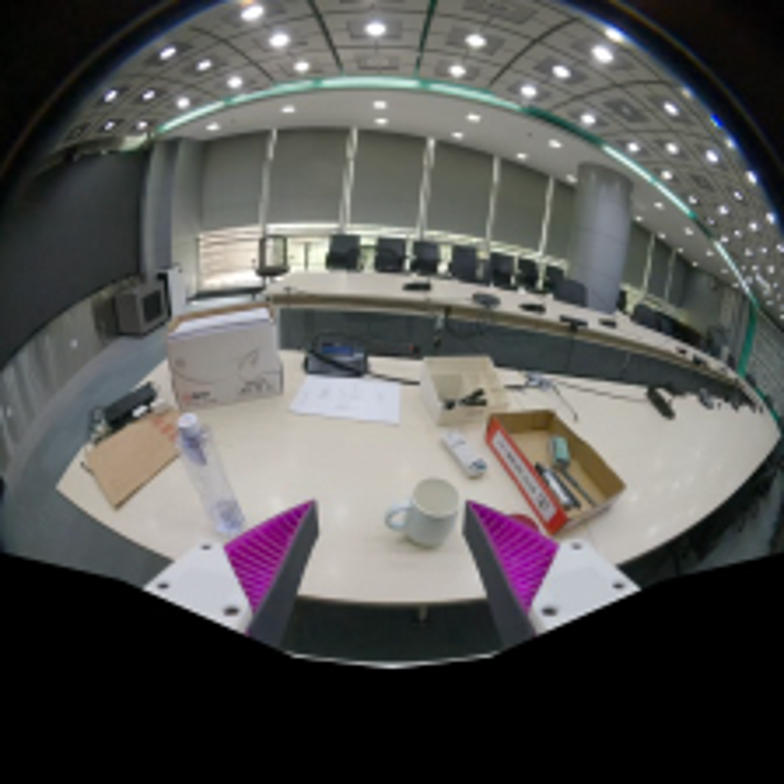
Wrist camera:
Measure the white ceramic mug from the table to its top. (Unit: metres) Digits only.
0.102
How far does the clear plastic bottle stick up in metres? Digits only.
0.236
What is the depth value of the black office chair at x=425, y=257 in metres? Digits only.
4.757
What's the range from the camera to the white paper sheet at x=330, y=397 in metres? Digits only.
0.853
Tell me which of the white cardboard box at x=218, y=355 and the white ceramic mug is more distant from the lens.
white cardboard box
